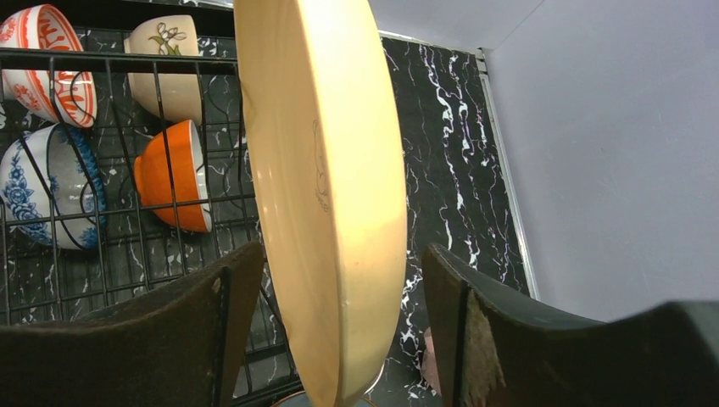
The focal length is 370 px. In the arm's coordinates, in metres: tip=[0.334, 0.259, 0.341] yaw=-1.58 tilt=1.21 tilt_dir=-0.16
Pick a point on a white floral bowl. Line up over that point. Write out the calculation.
White floral bowl: at (180, 93)
Going straight down, the gripper lands at: (250, 299)
Error right in the picture ≈ -0.097 m
Error up in the picture ≈ 0.195 m
Picture right, in the arm's axes = (cos(yaw), sin(yaw)) = (cos(-1.58), sin(-1.58)) = (-0.009, -1.000)
Picture up, in the arm's axes = (-sin(yaw), cos(yaw)) = (1.000, -0.009)
Move = error right × picture right + error up × picture up = -0.097 × (-0.009, -1.000) + 0.195 × (1.000, -0.009) = (0.196, 0.095) m
Goal = tip + move = (0.334, 0.259) + (0.196, 0.095) = (0.530, 0.354) m
Length of the move = √(0.196² + 0.095²) = 0.218 m
Lined up already (within 0.02 m)? 0.218 ≥ 0.02, so no
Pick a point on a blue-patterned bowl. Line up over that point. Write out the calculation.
Blue-patterned bowl: at (43, 186)
Going straight down, the gripper lands at: (250, 299)
Error right in the picture ≈ -0.174 m
Error up in the picture ≈ 0.071 m
Picture right, in the arm's axes = (cos(yaw), sin(yaw)) = (cos(-1.58), sin(-1.58)) = (-0.009, -1.000)
Picture up, in the arm's axes = (-sin(yaw), cos(yaw)) = (1.000, -0.009)
Move = error right × picture right + error up × picture up = -0.174 × (-0.009, -1.000) + 0.071 × (1.000, -0.009) = (0.073, 0.173) m
Goal = tip + move = (0.334, 0.259) + (0.073, 0.173) = (0.407, 0.432) m
Length of the move = √(0.073² + 0.173²) = 0.188 m
Lined up already (within 0.02 m)? 0.188 ≥ 0.02, so no
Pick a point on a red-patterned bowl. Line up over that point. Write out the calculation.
Red-patterned bowl: at (56, 32)
Going straight down, the gripper lands at: (250, 299)
Error right in the picture ≈ -0.222 m
Error up in the picture ≈ 0.258 m
Picture right, in the arm's axes = (cos(yaw), sin(yaw)) = (cos(-1.58), sin(-1.58)) = (-0.009, -1.000)
Picture up, in the arm's axes = (-sin(yaw), cos(yaw)) = (1.000, -0.009)
Move = error right × picture right + error up × picture up = -0.222 × (-0.009, -1.000) + 0.258 × (1.000, -0.009) = (0.260, 0.220) m
Goal = tip + move = (0.334, 0.259) + (0.260, 0.220) = (0.594, 0.479) m
Length of the move = √(0.260² + 0.220²) = 0.341 m
Lined up already (within 0.02 m)? 0.341 ≥ 0.02, so no
